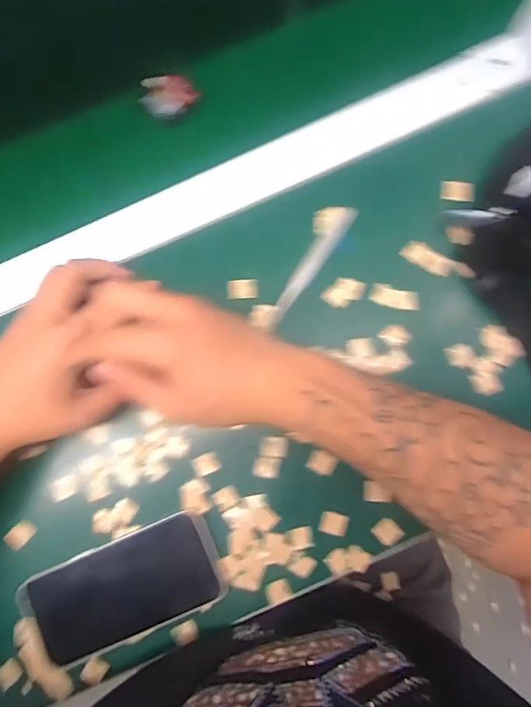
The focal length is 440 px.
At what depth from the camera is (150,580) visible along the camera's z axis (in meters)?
0.344

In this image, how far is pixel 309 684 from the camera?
0.282m

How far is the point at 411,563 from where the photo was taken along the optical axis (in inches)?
17.28

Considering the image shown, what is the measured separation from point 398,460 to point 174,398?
14.4cm

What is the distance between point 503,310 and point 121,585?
37.1 centimetres

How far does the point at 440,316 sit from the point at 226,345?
8.40 inches

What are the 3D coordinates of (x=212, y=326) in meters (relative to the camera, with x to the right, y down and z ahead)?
(-0.034, -0.017, 0.277)

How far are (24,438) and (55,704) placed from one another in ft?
0.694

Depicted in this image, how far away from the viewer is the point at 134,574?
0.345 m

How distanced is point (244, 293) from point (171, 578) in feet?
0.756

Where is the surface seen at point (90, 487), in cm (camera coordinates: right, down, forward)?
(-13.8, 10.5, 34.7)

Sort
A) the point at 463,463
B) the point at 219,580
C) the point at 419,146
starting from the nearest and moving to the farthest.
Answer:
the point at 463,463, the point at 219,580, the point at 419,146

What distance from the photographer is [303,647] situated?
0.302 metres

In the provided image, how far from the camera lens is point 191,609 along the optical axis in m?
0.341

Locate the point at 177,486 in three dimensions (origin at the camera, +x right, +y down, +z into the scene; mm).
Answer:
(-69, 105, 349)

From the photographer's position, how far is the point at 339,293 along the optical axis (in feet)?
1.174

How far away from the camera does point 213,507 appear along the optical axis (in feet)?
1.134

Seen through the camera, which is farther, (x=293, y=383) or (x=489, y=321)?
(x=489, y=321)

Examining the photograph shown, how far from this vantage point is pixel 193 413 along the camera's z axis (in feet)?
0.883

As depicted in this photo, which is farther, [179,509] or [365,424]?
[179,509]

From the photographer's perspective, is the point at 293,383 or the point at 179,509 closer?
the point at 293,383

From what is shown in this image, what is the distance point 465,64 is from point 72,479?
1.558ft

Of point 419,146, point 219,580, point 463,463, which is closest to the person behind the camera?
point 463,463
